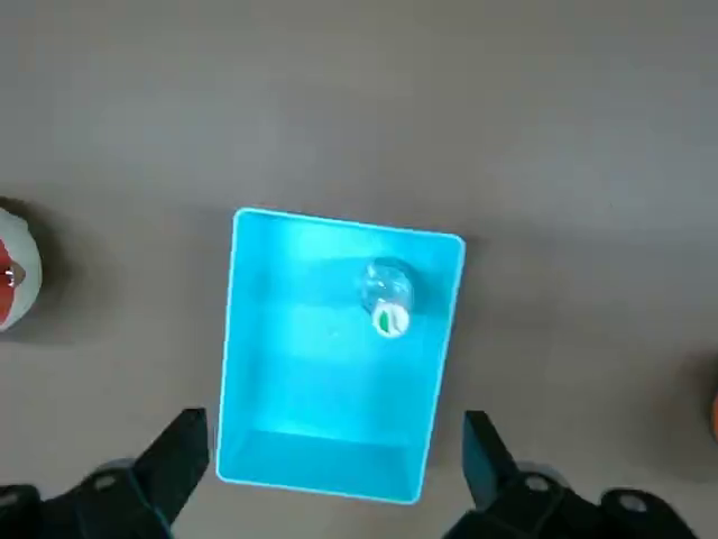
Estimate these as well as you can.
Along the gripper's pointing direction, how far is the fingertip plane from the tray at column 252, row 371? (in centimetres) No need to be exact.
~40 cm.

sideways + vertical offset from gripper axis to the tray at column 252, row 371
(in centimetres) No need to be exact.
14 cm left / 13 cm down.

